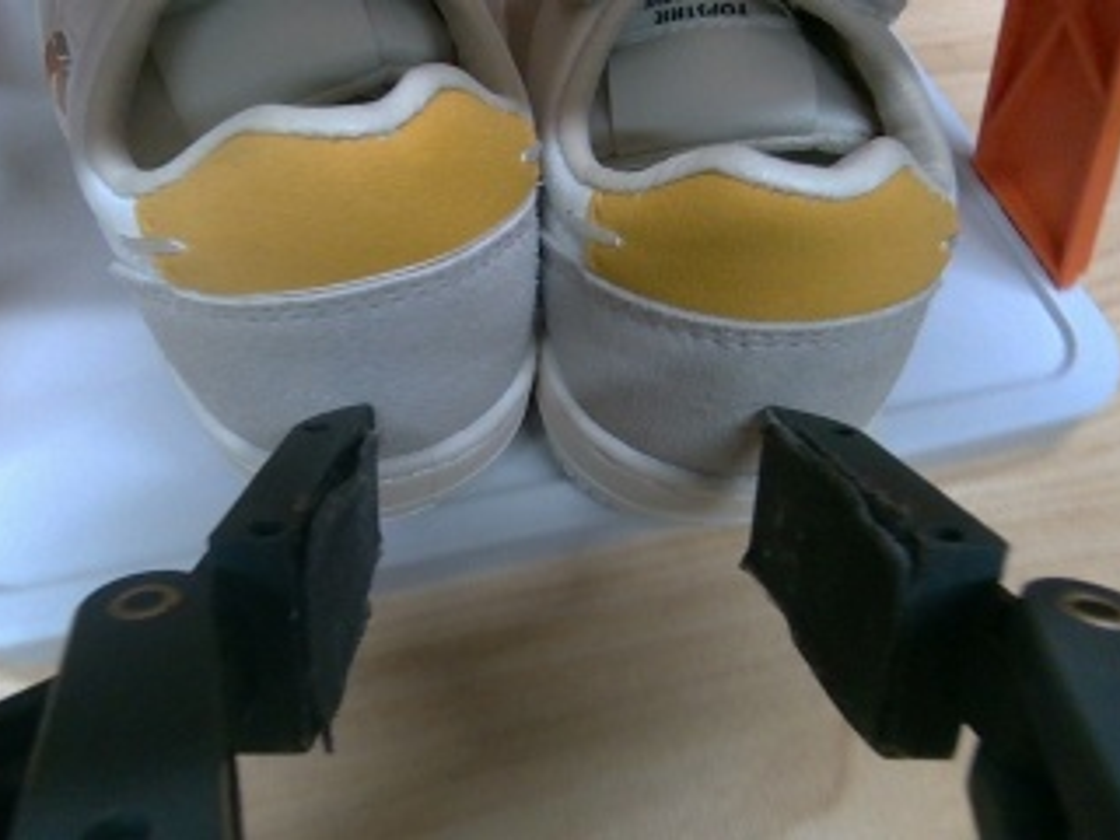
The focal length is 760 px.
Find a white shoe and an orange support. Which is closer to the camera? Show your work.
White shoe: pixel (299, 131), depth: about 7.7 cm
Orange support: pixel (1072, 43), depth: about 15.7 cm
Comparison: 7.7 < 15.7
Closer to the camera: white shoe
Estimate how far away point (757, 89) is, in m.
0.088
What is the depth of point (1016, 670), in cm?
6.3
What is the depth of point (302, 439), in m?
0.089
